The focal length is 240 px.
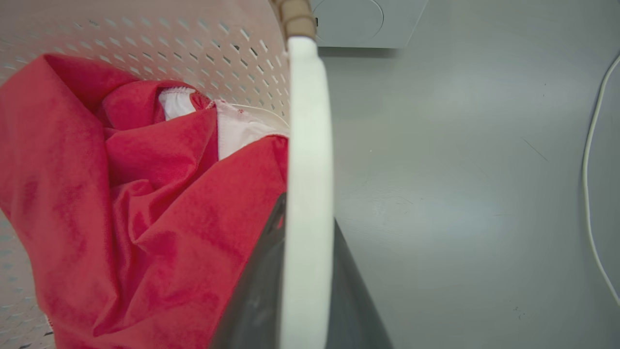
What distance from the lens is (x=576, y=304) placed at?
19.2 cm
